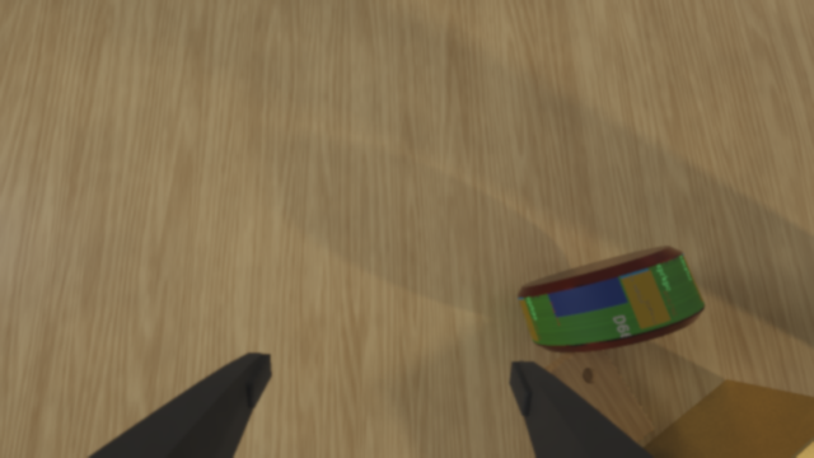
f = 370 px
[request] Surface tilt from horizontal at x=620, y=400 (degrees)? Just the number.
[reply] 0
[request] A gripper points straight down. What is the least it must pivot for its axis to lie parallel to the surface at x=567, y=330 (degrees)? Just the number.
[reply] 32
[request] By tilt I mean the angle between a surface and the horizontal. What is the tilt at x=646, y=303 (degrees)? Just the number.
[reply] 10
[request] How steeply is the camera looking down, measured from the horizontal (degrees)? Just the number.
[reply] 77
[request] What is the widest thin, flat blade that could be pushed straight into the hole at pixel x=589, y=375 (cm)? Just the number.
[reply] 1
